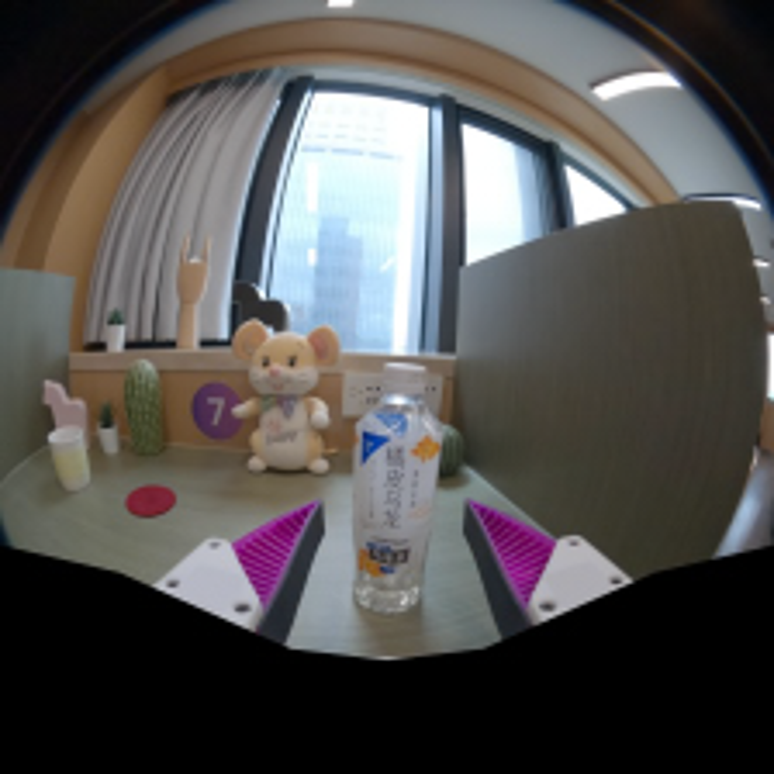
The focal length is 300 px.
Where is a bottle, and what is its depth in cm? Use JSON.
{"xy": [395, 461], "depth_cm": 19.4}
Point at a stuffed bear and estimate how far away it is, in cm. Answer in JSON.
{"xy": [285, 367], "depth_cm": 46.0}
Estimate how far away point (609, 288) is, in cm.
23.7
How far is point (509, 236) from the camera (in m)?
1.267
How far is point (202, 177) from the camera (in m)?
0.681
